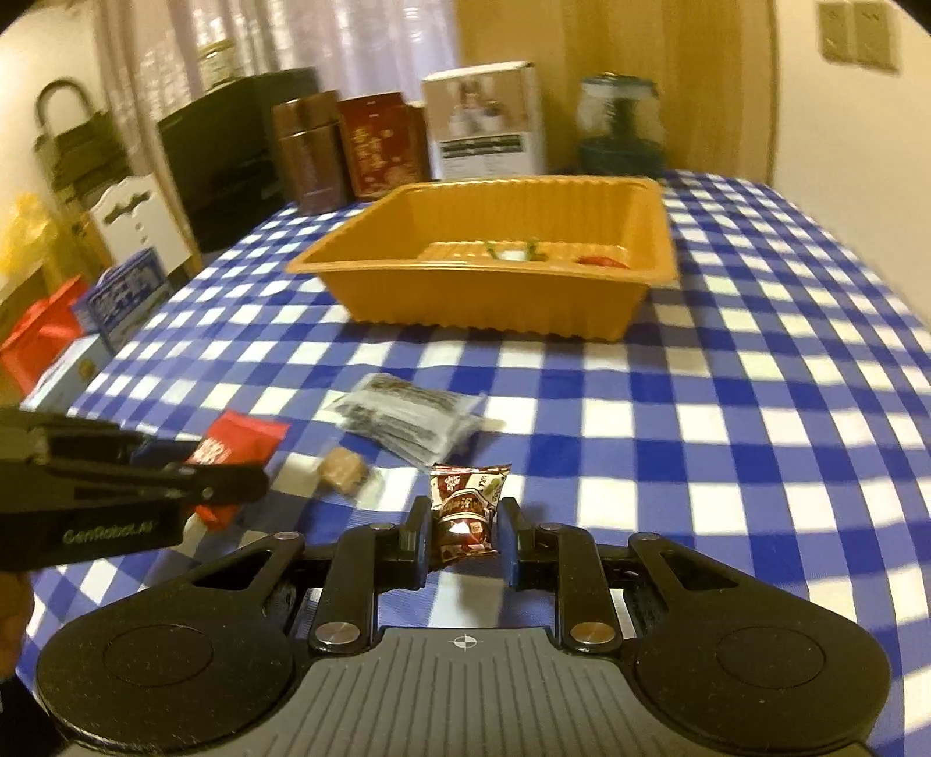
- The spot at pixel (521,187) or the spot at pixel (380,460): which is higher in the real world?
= spot at pixel (521,187)
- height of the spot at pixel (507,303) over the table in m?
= 0.026
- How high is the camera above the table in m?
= 0.173
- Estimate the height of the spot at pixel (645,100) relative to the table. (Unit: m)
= 0.132
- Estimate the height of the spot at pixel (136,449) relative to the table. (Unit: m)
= 0.066
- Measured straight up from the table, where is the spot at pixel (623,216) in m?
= 0.030
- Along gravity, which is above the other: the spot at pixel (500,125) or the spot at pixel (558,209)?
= spot at pixel (500,125)
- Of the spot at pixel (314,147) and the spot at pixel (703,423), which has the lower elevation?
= spot at pixel (703,423)
